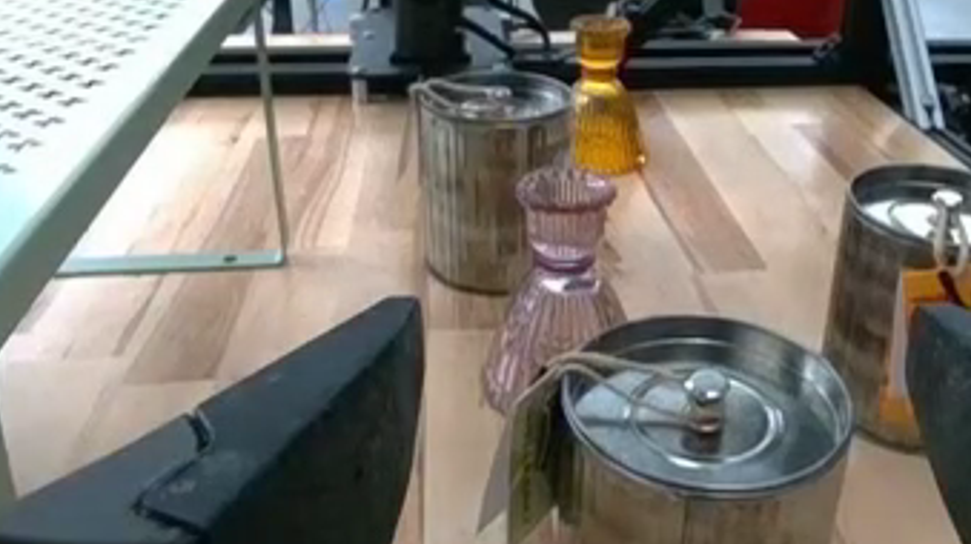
In the wrist camera, up or down from the end effector centerline, how far is the silver holder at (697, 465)?
87 mm down
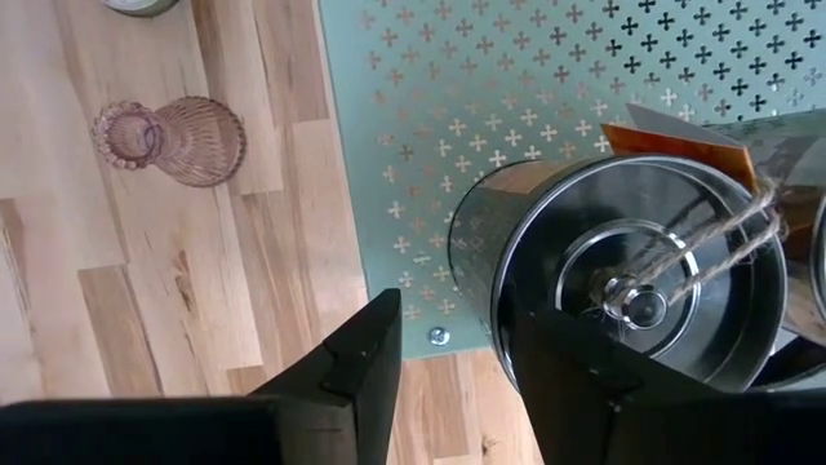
In the wrist camera, up or down from the end effector centerline, how far is the silver holder at (633, 284)?
8 mm up
